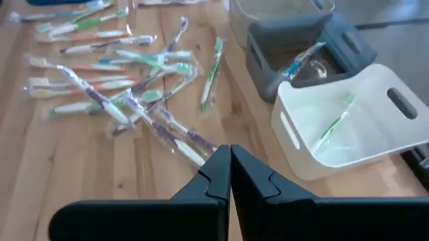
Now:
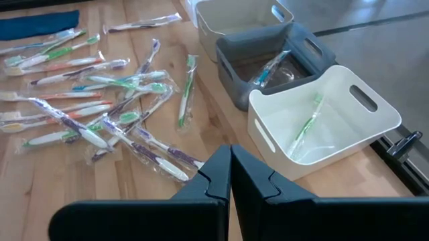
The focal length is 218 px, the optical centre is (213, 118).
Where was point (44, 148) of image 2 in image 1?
[68, 117]
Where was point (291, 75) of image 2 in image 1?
[323, 70]
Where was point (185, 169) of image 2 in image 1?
[203, 154]
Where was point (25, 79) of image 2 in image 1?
[54, 46]
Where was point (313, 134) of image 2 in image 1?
[340, 135]
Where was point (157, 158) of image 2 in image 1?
[176, 140]
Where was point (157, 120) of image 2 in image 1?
[179, 101]
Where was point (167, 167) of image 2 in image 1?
[185, 150]
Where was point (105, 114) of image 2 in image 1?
[128, 89]
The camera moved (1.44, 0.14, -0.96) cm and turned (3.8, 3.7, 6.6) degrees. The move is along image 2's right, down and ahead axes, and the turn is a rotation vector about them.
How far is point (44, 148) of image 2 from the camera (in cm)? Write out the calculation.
In image 1: (68, 117)
Lens distortion: small
Without the rotation = (68, 117) rotated by (-3.8, -3.7, -6.6) degrees = (48, 150)
Disparity in x = 48 − 44 = 4 px, too small to triangulate
Depth by eye ≈ 35.6 cm
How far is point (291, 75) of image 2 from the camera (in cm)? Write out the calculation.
In image 1: (323, 70)
Lens distortion: small
Without the rotation = (323, 70) rotated by (-3.8, -3.7, -6.6) degrees = (299, 75)
Disparity in x = 299 − 291 = 8 px, too small to triangulate
Depth by eye ≈ 46.7 cm
